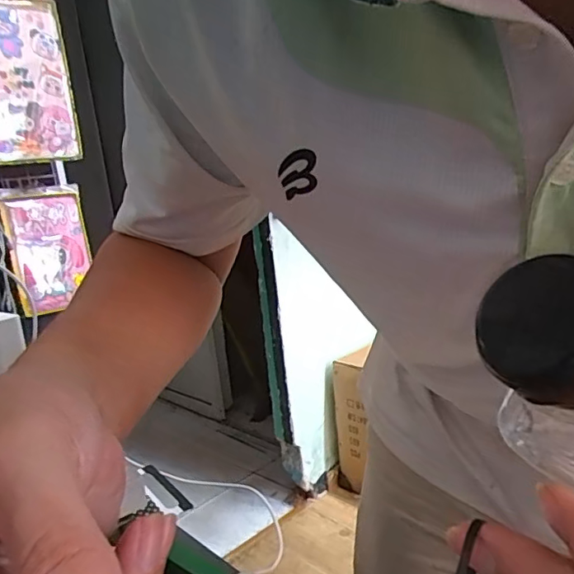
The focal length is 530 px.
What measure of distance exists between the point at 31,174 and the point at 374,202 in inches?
39.87

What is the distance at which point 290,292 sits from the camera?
5.344 feet

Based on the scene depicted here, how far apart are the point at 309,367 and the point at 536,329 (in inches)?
64.16

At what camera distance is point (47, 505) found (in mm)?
139

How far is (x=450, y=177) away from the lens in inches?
9.02

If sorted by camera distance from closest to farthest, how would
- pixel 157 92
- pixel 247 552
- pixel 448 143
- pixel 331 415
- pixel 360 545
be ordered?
pixel 448 143
pixel 157 92
pixel 360 545
pixel 247 552
pixel 331 415

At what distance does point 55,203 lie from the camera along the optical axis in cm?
104.2

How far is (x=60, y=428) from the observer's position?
0.527ft

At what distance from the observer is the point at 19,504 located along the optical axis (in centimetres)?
13.9

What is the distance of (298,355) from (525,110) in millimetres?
1489

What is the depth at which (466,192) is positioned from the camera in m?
0.23

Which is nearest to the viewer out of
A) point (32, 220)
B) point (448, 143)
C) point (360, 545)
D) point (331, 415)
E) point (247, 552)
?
point (448, 143)

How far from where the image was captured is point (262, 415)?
2.44m

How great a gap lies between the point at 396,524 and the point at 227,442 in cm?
192.6

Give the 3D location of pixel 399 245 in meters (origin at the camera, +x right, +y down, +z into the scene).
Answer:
(0.054, -0.020, 0.258)

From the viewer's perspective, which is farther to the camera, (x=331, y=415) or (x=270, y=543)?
(x=331, y=415)

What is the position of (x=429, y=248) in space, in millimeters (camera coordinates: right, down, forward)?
(66, -18, 252)

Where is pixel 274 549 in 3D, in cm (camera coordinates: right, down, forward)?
(-3.8, 78.8, 156.4)

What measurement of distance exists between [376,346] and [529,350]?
17.92 inches

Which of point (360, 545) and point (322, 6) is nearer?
point (322, 6)

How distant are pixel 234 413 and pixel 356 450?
818 millimetres

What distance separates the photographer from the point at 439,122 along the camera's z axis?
0.22 metres

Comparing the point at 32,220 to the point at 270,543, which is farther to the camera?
the point at 270,543
